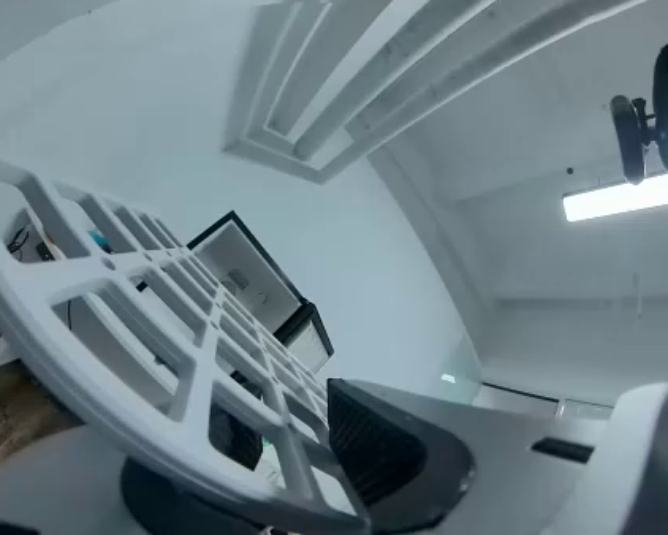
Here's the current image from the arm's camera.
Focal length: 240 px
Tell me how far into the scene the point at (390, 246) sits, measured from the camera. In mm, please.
1825
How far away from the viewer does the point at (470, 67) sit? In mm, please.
608
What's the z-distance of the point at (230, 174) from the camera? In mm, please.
1209
